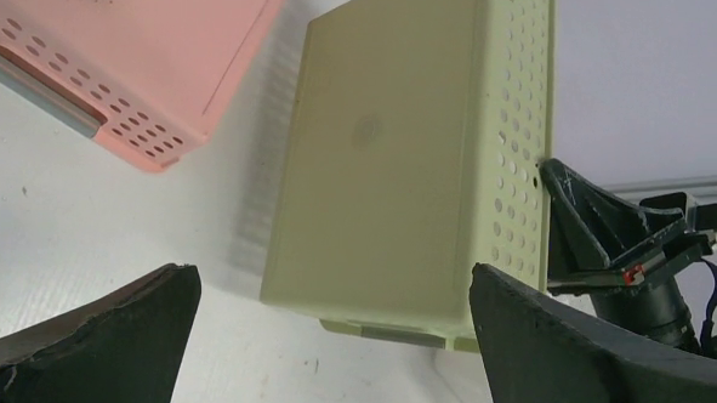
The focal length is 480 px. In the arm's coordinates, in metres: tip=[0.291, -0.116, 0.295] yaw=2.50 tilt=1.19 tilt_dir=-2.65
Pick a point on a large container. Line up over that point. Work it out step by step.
Large container: pixel (421, 134)
Where the gripper would land: (60, 274)
Offset right in the image ≈ 0.159 m
Offset up in the image ≈ 0.095 m
Image right, in the arm's axes = (cos(yaw), sin(yaw)) = (cos(2.50), sin(2.50)) = (-0.801, 0.598)
Image up, in the arm's axes = (-sin(yaw), cos(yaw)) = (-0.598, -0.801)
Move = offset right · image right + offset up · image up = 0.159 · (-0.801, 0.598) + 0.095 · (-0.598, -0.801) = (-0.184, 0.019) m
Goal = tip + move = (0.291, -0.116) + (-0.184, 0.019) = (0.107, -0.097) m
Distance to move = √((-0.184)² + 0.019²) = 0.185 m
Lined up already (within 0.02 m)? 0.185 ≥ 0.02, so no
